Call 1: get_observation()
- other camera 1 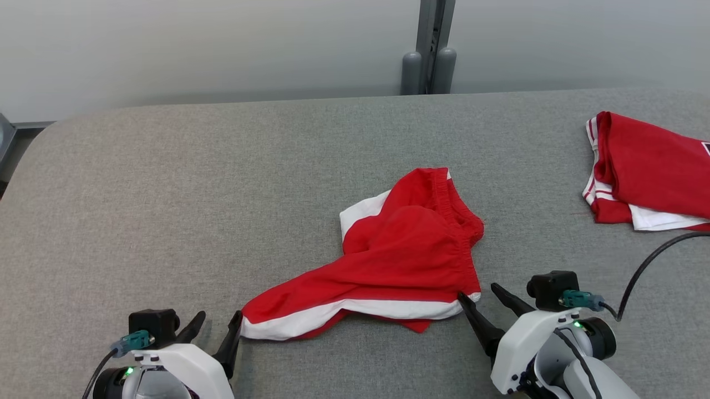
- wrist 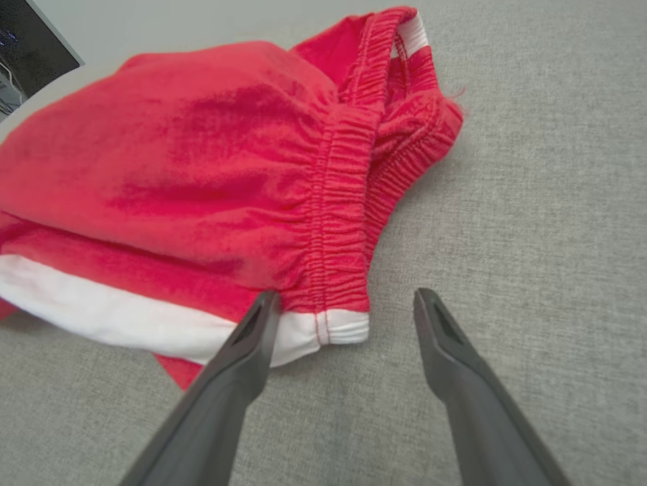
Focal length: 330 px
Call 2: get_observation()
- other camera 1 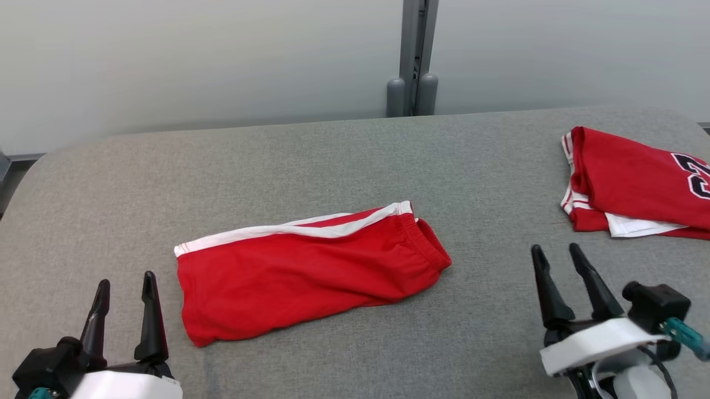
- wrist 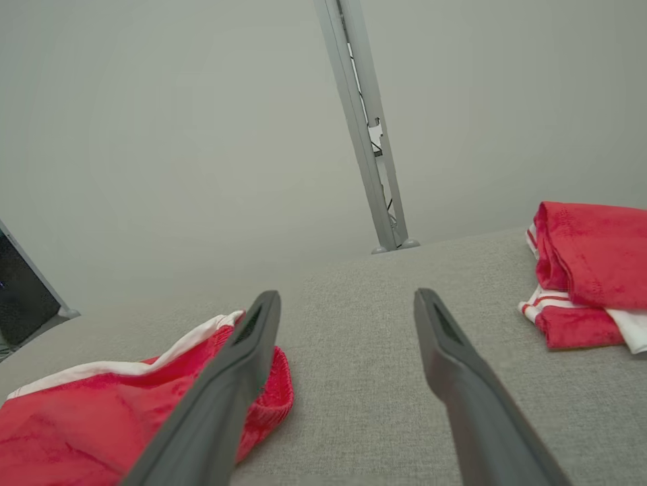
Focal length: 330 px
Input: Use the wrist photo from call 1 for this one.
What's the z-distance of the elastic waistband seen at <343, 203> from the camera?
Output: about 11.4 centimetres
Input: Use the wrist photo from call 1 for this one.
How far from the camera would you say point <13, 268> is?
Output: about 14.1 centimetres
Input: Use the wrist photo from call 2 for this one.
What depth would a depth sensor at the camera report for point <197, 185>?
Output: about 77.2 centimetres
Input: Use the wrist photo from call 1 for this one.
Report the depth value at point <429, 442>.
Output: about 10.0 centimetres
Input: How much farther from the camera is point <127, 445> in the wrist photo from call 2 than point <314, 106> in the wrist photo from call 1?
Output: 8.6 centimetres
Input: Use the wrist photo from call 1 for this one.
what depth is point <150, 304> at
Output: about 12.3 centimetres
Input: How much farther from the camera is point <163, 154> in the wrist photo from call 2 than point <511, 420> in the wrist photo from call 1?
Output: 69.9 centimetres
